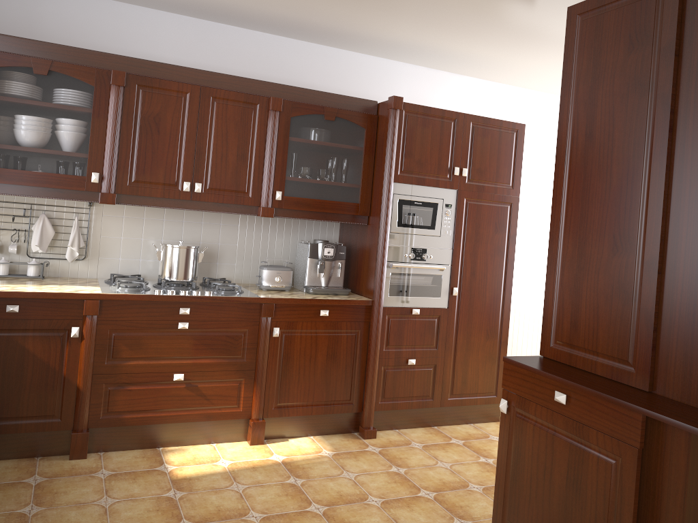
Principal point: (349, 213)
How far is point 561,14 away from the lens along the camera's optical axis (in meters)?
3.16

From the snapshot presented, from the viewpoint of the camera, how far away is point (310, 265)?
369 centimetres

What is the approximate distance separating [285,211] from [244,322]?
0.68 meters

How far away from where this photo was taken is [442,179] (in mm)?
3824

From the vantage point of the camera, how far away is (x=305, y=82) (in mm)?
4036

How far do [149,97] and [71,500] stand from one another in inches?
76.4

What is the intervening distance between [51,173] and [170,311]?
909 millimetres

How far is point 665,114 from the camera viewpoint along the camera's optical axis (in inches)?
77.6

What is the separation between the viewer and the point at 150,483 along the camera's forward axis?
2752mm

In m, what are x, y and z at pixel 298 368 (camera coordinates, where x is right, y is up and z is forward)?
(-0.29, -0.89, 3.44)

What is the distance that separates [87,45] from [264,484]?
8.49 feet

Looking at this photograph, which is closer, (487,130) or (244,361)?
(244,361)

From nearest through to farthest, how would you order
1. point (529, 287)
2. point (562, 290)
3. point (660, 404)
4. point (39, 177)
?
point (660, 404) → point (562, 290) → point (39, 177) → point (529, 287)

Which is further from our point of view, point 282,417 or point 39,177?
point 282,417

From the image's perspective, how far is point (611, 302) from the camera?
2.10 metres

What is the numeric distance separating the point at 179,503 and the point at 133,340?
2.80ft

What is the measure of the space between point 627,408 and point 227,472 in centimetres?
193

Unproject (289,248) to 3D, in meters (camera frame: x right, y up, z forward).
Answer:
(-0.40, -0.24, 4.01)

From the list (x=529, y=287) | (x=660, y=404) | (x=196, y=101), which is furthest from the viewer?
(x=529, y=287)

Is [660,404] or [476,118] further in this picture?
[476,118]

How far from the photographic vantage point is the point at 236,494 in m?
2.71

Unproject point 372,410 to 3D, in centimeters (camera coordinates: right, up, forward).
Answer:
(14, -117, 357)

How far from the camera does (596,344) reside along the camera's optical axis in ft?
7.05
